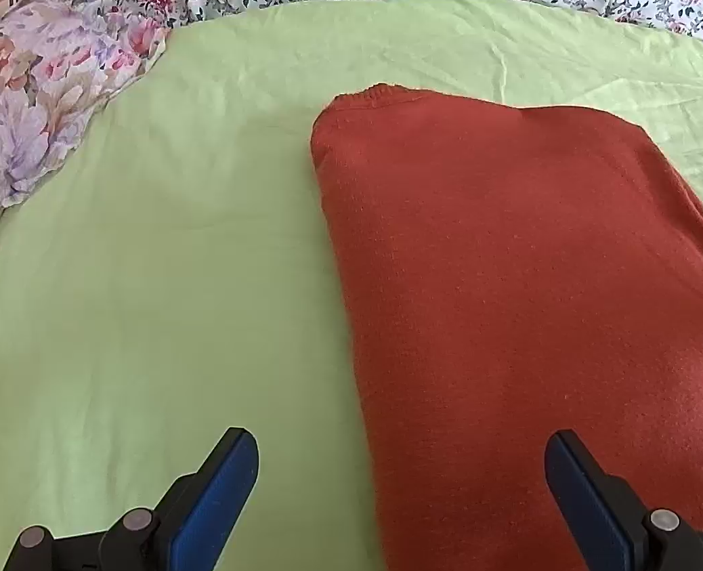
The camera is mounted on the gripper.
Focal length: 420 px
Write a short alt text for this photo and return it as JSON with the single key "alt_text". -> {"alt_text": "A folded rust-red garment lying on a light green sheet, with floral fabric at the edges and two gripper fingers in the foreground."}
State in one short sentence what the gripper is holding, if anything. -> The gripper's fingers are open and it isn't holding anything.
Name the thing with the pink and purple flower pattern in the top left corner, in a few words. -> A piece of floral fabric
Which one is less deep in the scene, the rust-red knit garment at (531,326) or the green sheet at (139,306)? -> The rust-red knit garment
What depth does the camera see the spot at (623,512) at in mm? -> About 63 mm
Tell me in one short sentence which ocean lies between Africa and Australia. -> The Indian Ocean lies between Africa and Australia.
